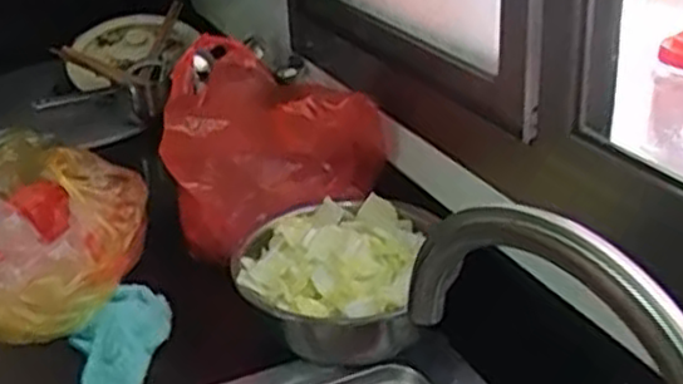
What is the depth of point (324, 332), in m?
0.85
